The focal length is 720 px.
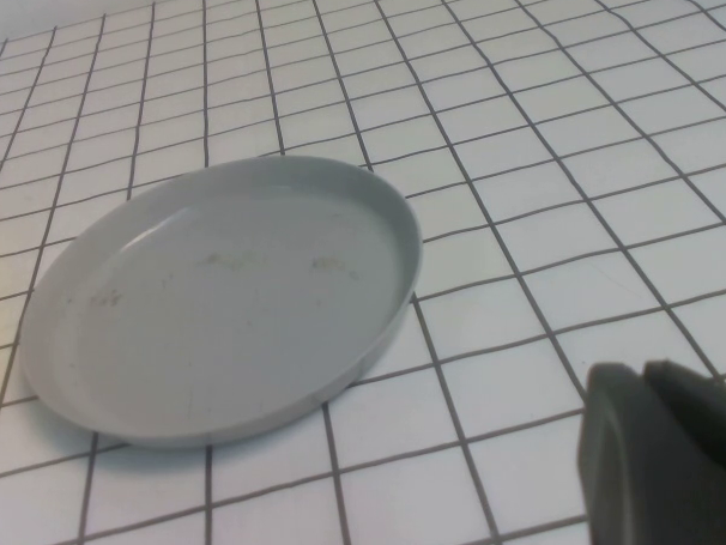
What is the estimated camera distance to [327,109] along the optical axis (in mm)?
484

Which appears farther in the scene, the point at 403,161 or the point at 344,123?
the point at 344,123

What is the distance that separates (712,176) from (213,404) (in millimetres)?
261

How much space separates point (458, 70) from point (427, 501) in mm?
323

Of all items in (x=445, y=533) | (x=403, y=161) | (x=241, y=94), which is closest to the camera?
(x=445, y=533)

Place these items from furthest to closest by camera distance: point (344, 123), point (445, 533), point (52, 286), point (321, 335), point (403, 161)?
point (344, 123) > point (403, 161) > point (52, 286) > point (321, 335) > point (445, 533)

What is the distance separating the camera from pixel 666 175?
1.206 feet

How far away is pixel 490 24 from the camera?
21.05 inches

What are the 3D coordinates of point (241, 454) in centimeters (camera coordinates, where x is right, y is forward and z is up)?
(-4.8, 28.6, -7.2)

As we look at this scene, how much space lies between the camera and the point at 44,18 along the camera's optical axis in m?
0.69

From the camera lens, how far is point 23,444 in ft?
1.02

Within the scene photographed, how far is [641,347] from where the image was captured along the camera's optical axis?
290mm

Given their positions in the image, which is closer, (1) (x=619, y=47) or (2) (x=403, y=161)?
(2) (x=403, y=161)

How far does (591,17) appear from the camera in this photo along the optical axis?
51.4 centimetres

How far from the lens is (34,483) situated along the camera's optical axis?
295mm

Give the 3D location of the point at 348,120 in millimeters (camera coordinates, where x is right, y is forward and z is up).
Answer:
(-10, 469, 98)

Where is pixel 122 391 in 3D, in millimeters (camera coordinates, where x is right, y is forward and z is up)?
(-106, 321, -52)

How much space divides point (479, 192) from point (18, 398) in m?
0.25

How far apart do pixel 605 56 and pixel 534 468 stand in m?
0.31

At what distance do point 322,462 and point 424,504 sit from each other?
0.143ft

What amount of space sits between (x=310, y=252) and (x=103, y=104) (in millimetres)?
273

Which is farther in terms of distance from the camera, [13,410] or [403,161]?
[403,161]

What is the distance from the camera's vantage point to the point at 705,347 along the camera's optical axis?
0.935ft
